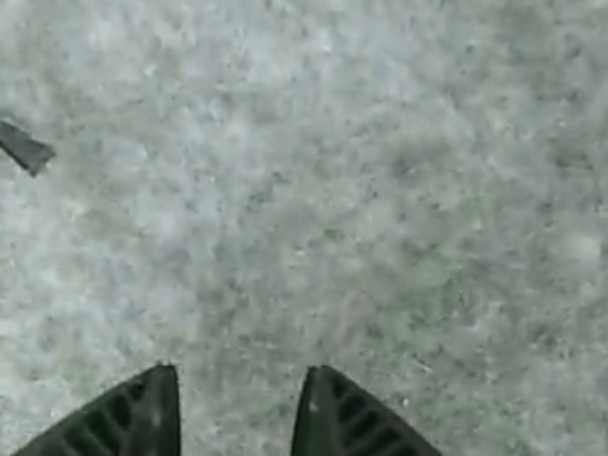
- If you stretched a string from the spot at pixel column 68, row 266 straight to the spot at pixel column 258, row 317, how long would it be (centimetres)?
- They're about 3.4 centimetres apart.
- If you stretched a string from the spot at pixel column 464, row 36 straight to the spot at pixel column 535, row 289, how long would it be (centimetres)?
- They're about 4.5 centimetres apart.
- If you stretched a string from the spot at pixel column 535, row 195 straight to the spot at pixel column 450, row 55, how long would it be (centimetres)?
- They're about 2.8 centimetres apart.
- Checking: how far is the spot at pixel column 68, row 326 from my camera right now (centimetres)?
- About 14.2 centimetres.
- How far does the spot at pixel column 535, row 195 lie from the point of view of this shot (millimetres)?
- 151 millimetres.
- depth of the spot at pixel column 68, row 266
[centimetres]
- Close to 14.2 centimetres.
